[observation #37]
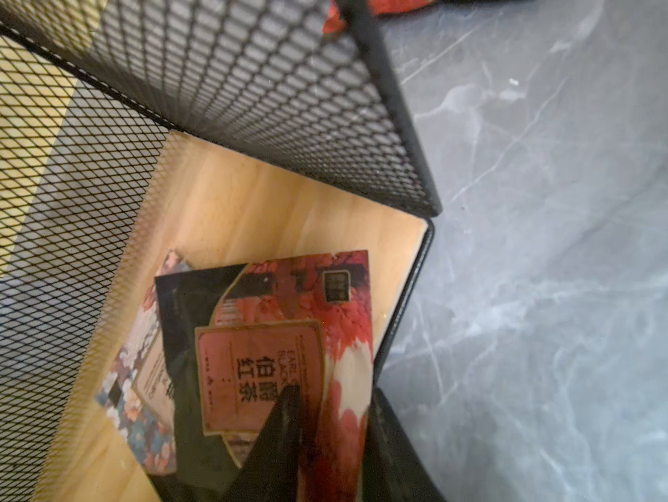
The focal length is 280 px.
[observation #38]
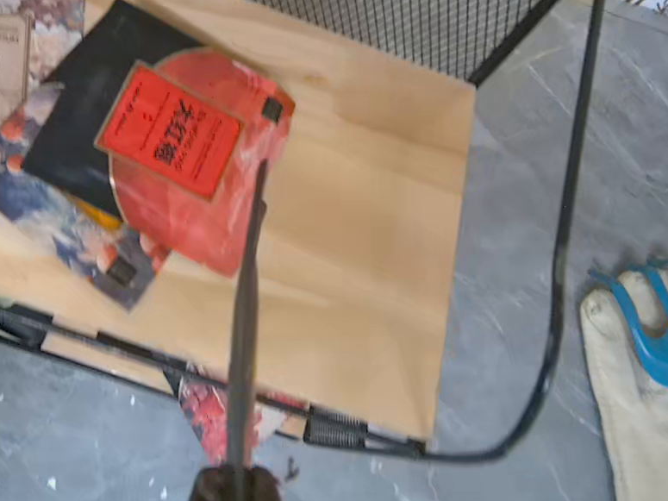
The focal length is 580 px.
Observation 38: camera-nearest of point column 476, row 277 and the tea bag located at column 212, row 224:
The tea bag located at column 212, row 224.
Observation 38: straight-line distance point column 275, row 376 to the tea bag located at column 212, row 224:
5.8 cm.
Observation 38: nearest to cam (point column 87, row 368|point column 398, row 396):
Point column 398, row 396.
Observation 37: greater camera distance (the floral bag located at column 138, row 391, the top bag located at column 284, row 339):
The floral bag.
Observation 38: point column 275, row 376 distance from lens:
22.3 cm.
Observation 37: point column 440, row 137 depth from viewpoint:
10.5 cm.
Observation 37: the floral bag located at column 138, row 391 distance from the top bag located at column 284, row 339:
8.4 cm.
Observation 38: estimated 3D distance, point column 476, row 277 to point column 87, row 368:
28.1 cm.
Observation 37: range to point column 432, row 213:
9.7 cm.
